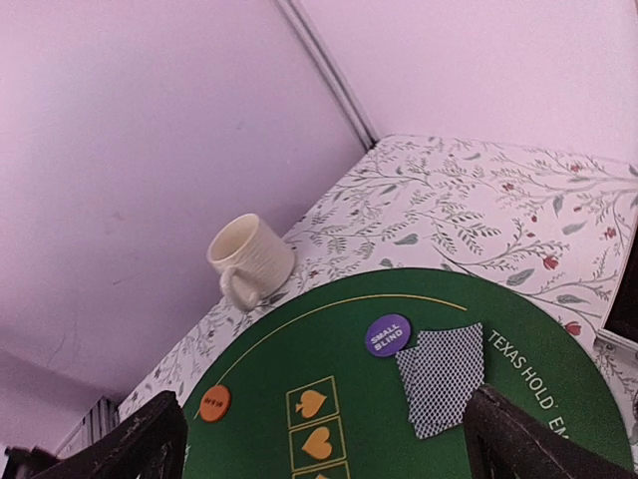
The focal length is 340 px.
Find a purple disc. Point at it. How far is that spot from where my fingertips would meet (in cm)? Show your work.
Where the fingertips would meet: at (325, 411), depth ≈ 9.3 cm
Purple disc: at (389, 333), depth ≈ 31.5 cm
Forward = object depth - fingertip depth = 31.5 - 9.3 = 22.2 cm
Right of the fingertips ≈ 6.5 cm
Down from the fingertips ≈ 4.0 cm
Straight-line distance = √(forward² + right² + down²) = √(22.2² + 6.5² + 4.0²) = 23.5 cm
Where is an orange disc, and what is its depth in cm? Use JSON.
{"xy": [215, 401], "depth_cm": 36.5}
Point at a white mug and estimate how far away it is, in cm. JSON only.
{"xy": [253, 259], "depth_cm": 43.4}
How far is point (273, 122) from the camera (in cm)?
56.5
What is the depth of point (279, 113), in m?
0.567
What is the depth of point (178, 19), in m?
0.426
